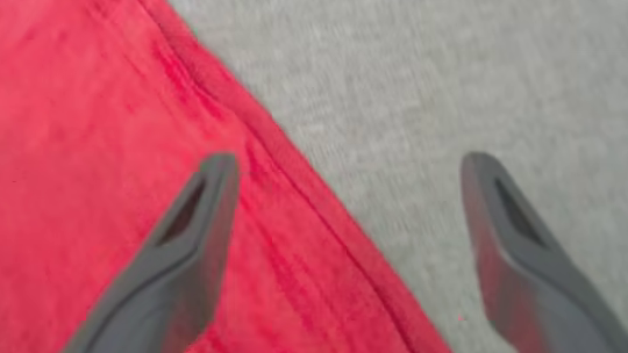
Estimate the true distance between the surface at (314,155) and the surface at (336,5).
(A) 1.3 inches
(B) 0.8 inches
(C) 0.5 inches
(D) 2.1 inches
(D)
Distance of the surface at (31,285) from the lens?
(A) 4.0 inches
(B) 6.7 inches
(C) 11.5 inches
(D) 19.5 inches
(B)
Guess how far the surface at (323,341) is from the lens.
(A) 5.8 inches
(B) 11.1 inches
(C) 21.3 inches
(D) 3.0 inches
(A)
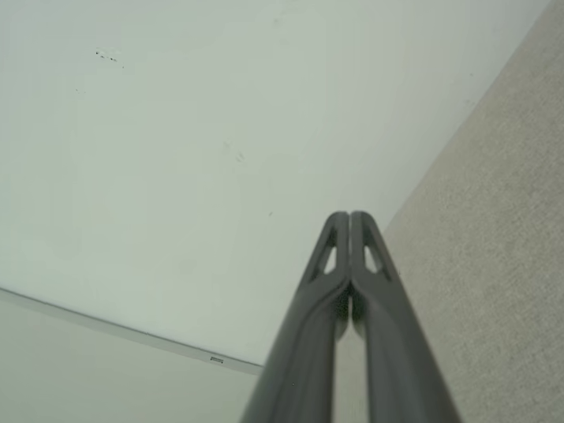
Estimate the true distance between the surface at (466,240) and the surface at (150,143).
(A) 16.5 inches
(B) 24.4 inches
(B)
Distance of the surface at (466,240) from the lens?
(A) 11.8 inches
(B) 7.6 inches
(A)
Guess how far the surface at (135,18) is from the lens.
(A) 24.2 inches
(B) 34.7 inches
(A)
